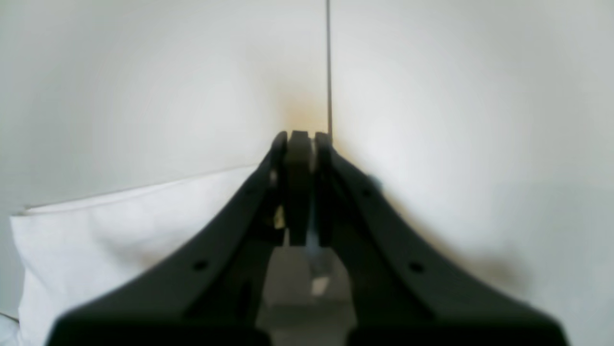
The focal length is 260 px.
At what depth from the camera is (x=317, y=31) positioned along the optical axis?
11.8 centimetres

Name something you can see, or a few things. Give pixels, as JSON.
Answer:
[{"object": "T-shirt", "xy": [120, 241]}]

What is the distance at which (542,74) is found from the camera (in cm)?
10.4

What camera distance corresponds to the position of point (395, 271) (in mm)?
57

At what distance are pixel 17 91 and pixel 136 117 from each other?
0.232ft

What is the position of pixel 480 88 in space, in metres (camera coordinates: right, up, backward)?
(0.071, 0.035, -0.107)

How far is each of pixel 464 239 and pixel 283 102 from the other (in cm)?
9.9

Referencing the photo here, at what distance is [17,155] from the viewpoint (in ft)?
0.444

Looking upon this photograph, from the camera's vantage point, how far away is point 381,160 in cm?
11.3

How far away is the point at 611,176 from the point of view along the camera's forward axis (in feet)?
0.340

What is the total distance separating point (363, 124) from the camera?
11.4 cm

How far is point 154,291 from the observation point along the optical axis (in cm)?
5.1

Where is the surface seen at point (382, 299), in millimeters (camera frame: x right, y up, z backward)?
(18, -31, -65)

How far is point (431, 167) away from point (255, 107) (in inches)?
3.25

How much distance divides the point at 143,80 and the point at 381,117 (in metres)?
0.114
